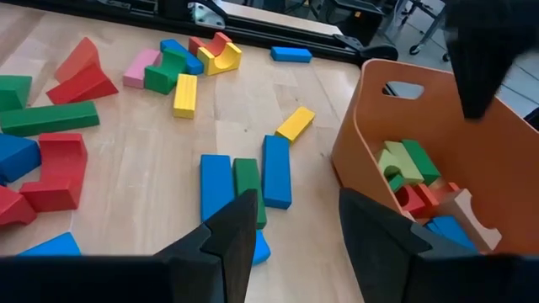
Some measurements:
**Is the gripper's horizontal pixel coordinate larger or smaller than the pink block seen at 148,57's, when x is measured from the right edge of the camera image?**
Smaller.

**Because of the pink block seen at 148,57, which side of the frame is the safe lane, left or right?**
Right.

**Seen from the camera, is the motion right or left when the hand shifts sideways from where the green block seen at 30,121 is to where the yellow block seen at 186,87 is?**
Right.

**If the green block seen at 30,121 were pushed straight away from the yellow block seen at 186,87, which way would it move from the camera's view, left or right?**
Left.

